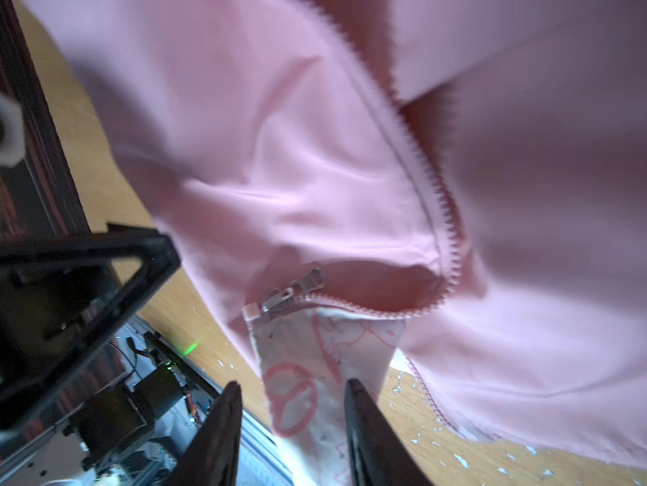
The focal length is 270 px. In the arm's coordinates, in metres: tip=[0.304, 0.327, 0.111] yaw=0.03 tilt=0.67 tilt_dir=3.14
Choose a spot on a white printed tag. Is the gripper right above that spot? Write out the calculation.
White printed tag: at (313, 357)
Where the gripper would land: (285, 395)
Offset right in the image ≈ -0.011 m (as if seen from straight overhead; perspective puts the point's pixel right of the landing spot)
Offset up in the image ≈ -0.021 m (as if seen from straight overhead; perspective puts the point's pixel above the landing spot)
Image right, in the arm's axes = (cos(yaw), sin(yaw)) = (cos(0.03), sin(0.03)) = (1.000, 0.030)
Image up, in the arm's axes = (-sin(yaw), cos(yaw)) = (-0.030, 1.000)
Move = offset right · image right + offset up · image up = -0.011 · (1.000, 0.030) + (-0.021) · (-0.030, 1.000) = (-0.010, -0.021) m
Goal = tip + move = (0.304, 0.327) + (-0.010, -0.021) = (0.294, 0.306) m
Length of the move = √((-0.010)² + (-0.021)²) = 0.023 m
Lined up (within 0.02 m)? 0.023 ≥ 0.02, so no
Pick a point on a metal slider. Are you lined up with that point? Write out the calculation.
Metal slider: at (288, 294)
Where the gripper would land: (285, 395)
Offset right in the image ≈ -0.032 m
Offset up in the image ≈ 0.000 m
Image right, in the arm's axes = (cos(yaw), sin(yaw)) = (cos(0.03), sin(0.03)) = (1.000, 0.030)
Image up, in the arm's axes = (-sin(yaw), cos(yaw)) = (-0.030, 1.000)
Move = offset right · image right + offset up · image up = -0.032 · (1.000, 0.030) + 0.000 · (-0.030, 1.000) = (-0.032, -0.001) m
Goal = tip + move = (0.304, 0.327) + (-0.032, -0.001) = (0.272, 0.326) m
Length of the move = √((-0.032)² + (-0.001)²) = 0.032 m
Lined up (within 0.02 m)? 0.032 ≥ 0.02, so no
